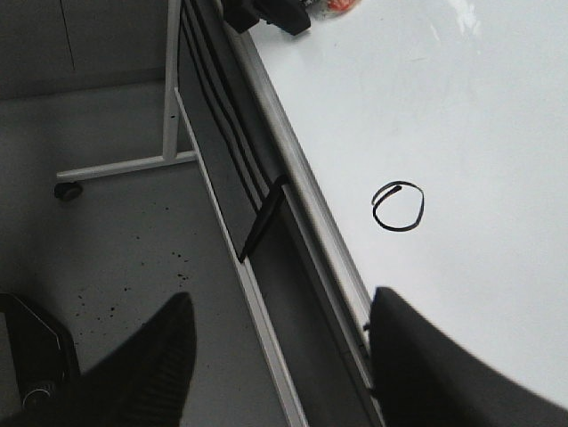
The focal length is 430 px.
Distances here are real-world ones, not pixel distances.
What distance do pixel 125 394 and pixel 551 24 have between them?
327mm

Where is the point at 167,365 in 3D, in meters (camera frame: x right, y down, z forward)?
(-0.023, 0.030, 0.089)

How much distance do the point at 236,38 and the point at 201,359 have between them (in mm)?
849

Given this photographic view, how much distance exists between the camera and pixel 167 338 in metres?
0.09

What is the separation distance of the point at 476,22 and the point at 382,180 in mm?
131

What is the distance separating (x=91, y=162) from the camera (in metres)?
1.25

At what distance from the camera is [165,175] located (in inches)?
50.65

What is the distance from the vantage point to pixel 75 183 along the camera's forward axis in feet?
3.84

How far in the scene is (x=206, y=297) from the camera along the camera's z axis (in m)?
1.17

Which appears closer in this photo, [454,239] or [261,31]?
[454,239]

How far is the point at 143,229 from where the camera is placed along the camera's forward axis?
47.34 inches

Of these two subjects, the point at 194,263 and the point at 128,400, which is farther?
the point at 194,263

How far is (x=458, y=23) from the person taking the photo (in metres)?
0.32

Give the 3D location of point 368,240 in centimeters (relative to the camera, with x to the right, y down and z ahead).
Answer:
(6.9, 2.2, 36.0)

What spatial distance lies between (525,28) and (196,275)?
1019 millimetres

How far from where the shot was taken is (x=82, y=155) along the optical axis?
1.25m

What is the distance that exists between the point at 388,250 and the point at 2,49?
1162 mm

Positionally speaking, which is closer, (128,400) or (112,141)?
(128,400)

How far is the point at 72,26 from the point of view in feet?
3.58

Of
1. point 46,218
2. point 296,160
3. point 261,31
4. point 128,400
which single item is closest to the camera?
point 128,400

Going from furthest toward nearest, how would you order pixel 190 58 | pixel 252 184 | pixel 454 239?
pixel 190 58 > pixel 252 184 > pixel 454 239

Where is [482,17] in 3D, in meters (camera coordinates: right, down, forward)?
(0.141, -0.140, 0.310)
